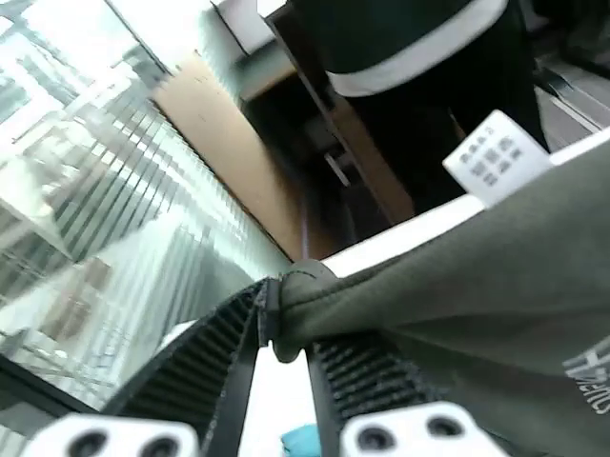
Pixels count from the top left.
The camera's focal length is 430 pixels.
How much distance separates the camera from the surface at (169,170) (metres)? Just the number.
1.32

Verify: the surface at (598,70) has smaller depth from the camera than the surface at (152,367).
no

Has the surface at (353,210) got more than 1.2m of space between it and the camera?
yes

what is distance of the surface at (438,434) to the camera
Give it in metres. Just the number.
0.07

